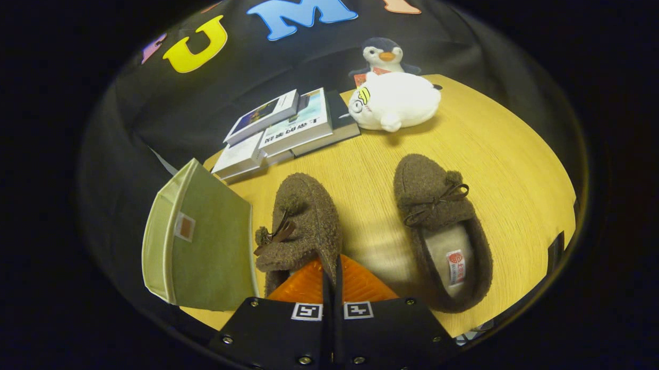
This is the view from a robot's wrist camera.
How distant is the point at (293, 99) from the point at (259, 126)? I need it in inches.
about 4.8 inches
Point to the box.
(205, 241)
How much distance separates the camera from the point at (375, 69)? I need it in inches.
about 12.3 inches
